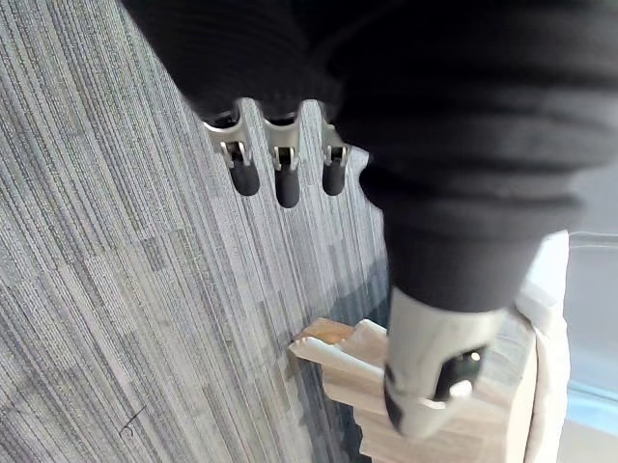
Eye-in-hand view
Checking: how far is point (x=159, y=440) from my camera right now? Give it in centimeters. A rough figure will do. 67 centimeters.
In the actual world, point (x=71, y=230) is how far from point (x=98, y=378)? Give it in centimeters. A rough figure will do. 29 centimeters.
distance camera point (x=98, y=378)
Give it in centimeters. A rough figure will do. 57 centimeters.
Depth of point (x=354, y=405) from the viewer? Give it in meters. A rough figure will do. 0.77 meters.
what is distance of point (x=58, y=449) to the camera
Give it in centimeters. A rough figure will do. 52 centimeters.
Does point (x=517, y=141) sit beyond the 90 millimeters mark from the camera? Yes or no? No.
